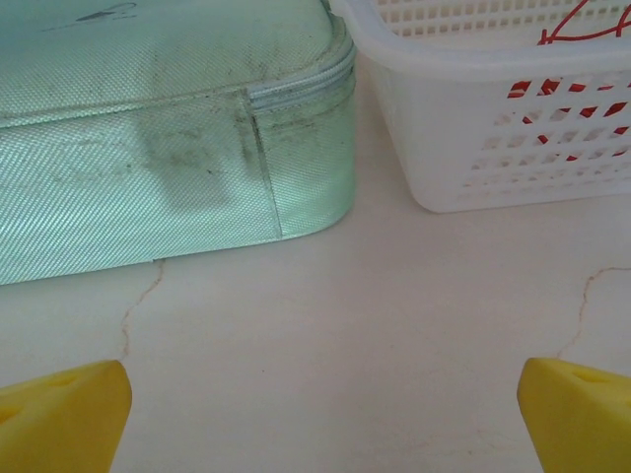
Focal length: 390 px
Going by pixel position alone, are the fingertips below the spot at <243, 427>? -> no
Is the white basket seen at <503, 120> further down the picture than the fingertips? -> no
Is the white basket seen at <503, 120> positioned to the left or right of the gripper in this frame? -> right
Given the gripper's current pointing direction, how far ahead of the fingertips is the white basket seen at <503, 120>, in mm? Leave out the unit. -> 76
